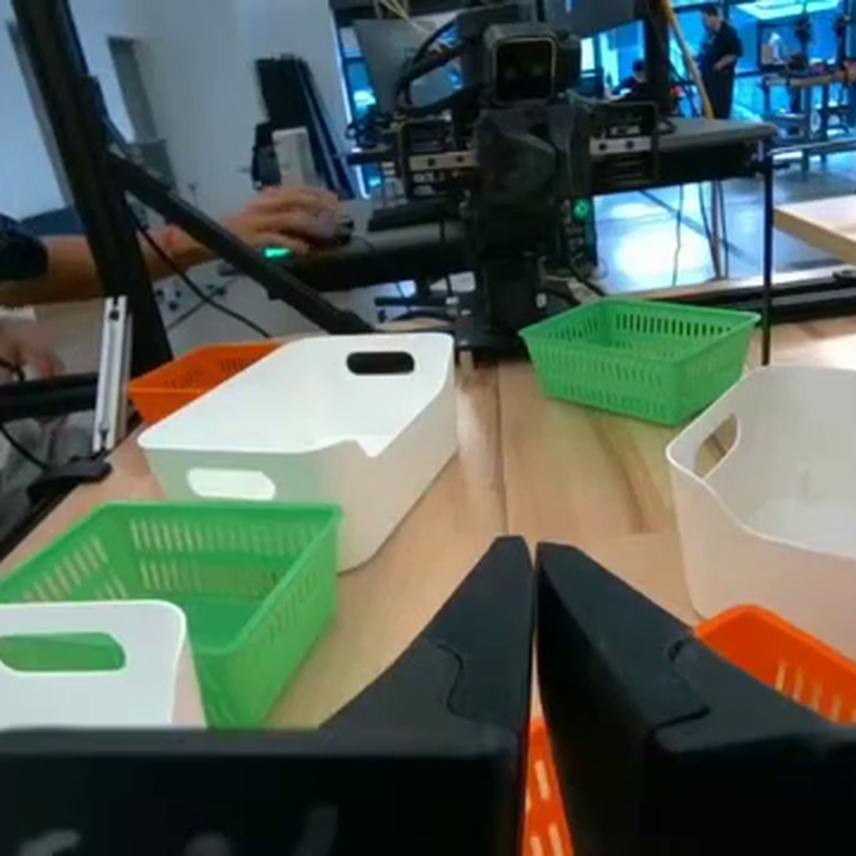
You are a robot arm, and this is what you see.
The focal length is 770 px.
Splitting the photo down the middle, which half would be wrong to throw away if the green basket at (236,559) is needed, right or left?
Left
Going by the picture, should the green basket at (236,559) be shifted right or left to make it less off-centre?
Right
